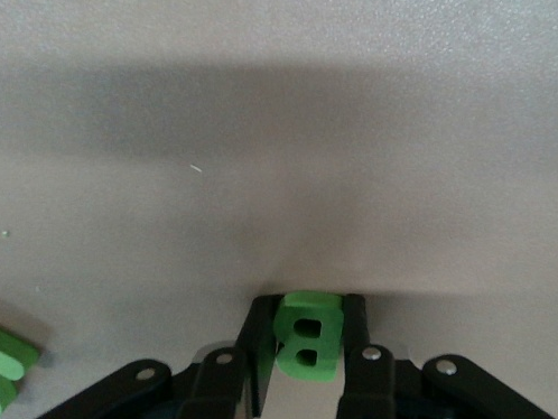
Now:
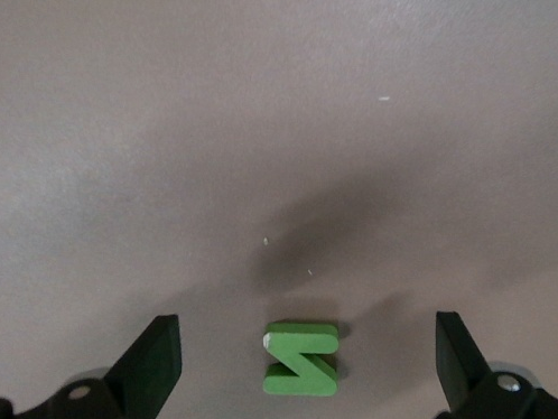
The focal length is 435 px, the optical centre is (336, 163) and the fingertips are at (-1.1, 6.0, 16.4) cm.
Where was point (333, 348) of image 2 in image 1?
[15, 375]
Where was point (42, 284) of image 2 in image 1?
out of view
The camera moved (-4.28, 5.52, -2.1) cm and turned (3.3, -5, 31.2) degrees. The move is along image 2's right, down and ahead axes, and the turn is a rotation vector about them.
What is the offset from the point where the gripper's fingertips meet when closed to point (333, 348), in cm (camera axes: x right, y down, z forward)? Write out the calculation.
Same point in image 1: (15, 375)
Lens distortion: small
Without the rotation = (15, 375) rotated by (-3.3, 5, -31.2) degrees = (215, 522)
Parallax in y = 522 - 348 = 174 px
Pixels from centre = 522 - 163 = 359 px
Depth = (focal length * move down - pixels from centre * move ahead) / parallax = (435 * 5.52 - 359 * (-2.1)) / 174 = (2401.2 - (-753.9)) / 174 = 3155.1 / 174 = 18.1 cm
Right of the camera = (x - centre x) * depth / focal length = (333 - 336) * 18.1 / 435 = -0.1 cm
Down from the camera = (y - centre y) * depth / focal length = (348 - 163) * 18.1 / 435 = 7.7 cm
Offset = (right, down, depth) - fingertips = (-0.1, 7.7, 18.1) - (-1.1, 6.0, 16.4) = (1.0, 1.7, 1.7) cm
If I closed now, would that point be between the fingertips? no
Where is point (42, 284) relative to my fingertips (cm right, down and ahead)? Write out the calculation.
Same point in image 1: out of view, so can't triangulate
Depth ≈ 18.2 cm
Right of the camera ≈ -12.5 cm
Down from the camera ≈ 5.1 cm
Offset = (right, down, depth) - fingertips = (-12.5, 5.1, 18.2) - (-1.1, 6.0, 16.4) = (-11.4, -0.9, 1.8) cm
If I closed now, would that point be between the fingertips? no
